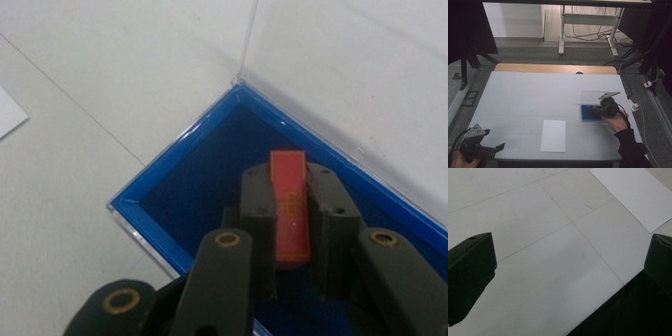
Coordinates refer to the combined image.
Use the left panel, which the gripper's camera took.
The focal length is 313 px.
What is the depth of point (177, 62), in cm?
18.0
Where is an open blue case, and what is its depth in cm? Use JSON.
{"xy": [191, 178], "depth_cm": 13.7}
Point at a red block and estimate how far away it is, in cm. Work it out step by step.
Location: (289, 209)
Edges: (287, 150), (292, 265)
Size in the image = sqrt((292 - 287)^2 + (265 - 150)^2) = 115 px
Real size ≈ 3.6 cm
Distance = focal length * real size / size in the image = 313 * 3.6 / 115 = 9.8 cm
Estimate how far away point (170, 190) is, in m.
0.135
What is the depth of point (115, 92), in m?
0.173
